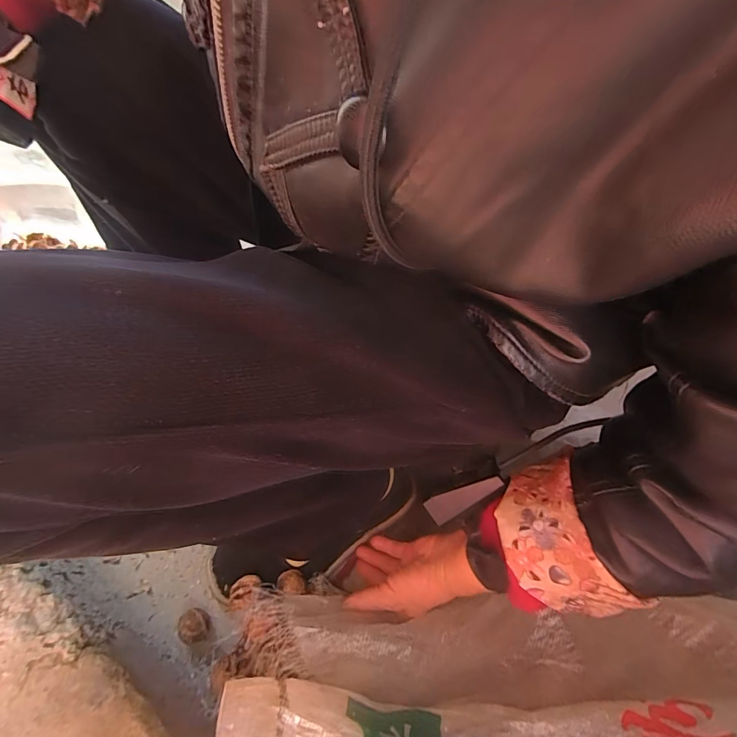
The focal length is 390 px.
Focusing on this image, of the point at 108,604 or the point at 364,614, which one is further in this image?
the point at 108,604

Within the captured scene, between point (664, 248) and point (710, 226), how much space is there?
0.011 meters

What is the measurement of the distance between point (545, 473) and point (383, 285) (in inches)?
7.27

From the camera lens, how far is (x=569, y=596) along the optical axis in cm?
24.5

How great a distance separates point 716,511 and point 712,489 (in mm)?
16

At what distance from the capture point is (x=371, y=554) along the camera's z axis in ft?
1.341

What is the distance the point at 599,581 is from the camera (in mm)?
225

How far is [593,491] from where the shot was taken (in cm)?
23.1

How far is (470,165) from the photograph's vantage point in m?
0.104

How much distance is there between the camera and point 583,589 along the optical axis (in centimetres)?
23.4

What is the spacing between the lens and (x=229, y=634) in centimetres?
38.6

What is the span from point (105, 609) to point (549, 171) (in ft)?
1.661

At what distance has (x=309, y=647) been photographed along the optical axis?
31.2cm

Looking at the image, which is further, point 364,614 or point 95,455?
point 364,614

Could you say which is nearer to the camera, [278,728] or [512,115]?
[512,115]

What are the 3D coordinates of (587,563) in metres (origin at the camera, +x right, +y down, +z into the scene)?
(0.127, 0.113, 0.225)

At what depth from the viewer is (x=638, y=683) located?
308 millimetres

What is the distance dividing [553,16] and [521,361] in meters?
0.130

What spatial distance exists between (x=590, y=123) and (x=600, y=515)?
0.216m

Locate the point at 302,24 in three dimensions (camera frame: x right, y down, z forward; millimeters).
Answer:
(-19, -98, 111)

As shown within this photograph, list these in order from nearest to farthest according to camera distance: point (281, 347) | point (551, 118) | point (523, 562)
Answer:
point (551, 118) < point (281, 347) < point (523, 562)

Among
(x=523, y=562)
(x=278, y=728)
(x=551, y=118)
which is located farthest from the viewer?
(x=523, y=562)

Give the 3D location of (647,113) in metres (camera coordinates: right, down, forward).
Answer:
(0.059, -0.054, 0.083)
